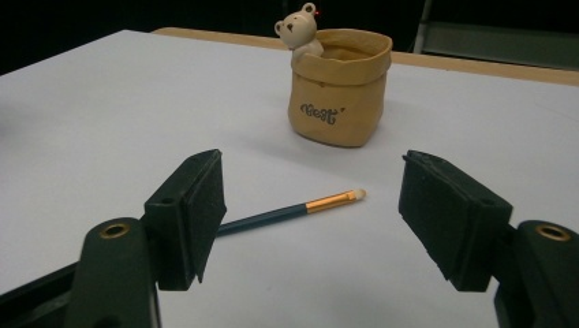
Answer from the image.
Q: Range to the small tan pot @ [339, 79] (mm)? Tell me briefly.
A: The depth of the small tan pot @ [339, 79] is 215 mm.
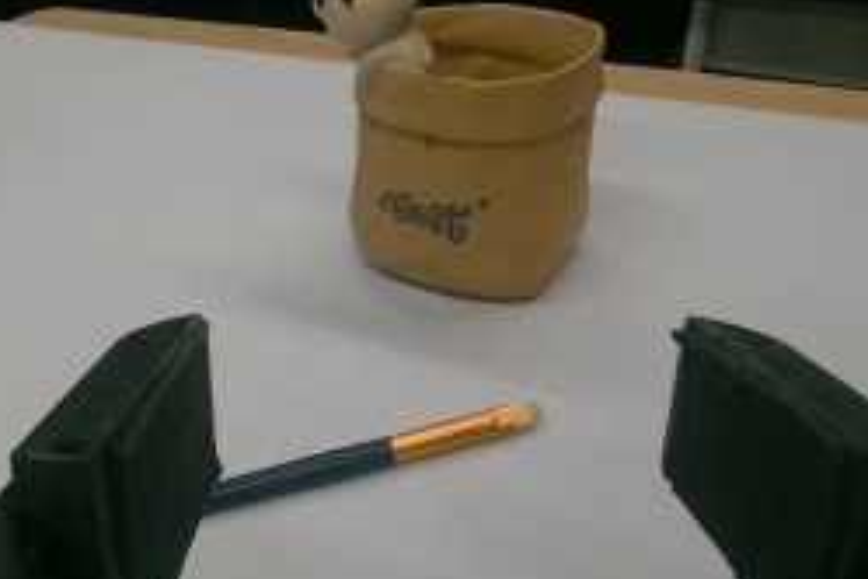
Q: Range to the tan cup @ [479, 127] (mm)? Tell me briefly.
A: The depth of the tan cup @ [479, 127] is 218 mm.
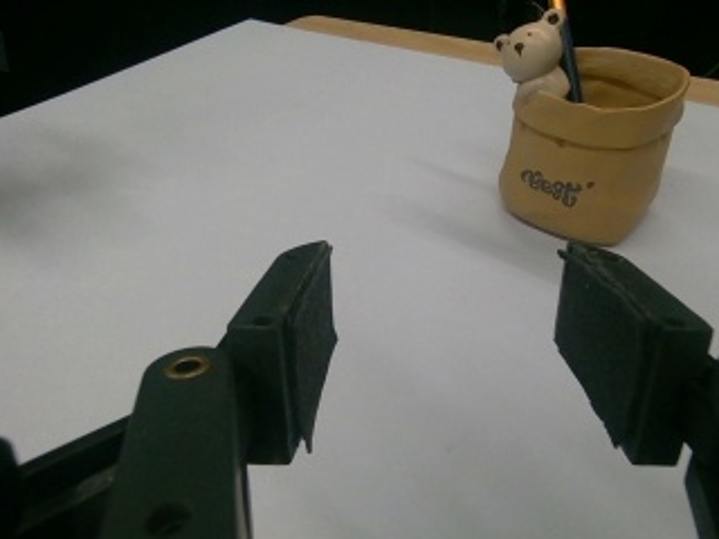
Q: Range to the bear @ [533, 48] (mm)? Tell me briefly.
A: The depth of the bear @ [533, 48] is 216 mm.
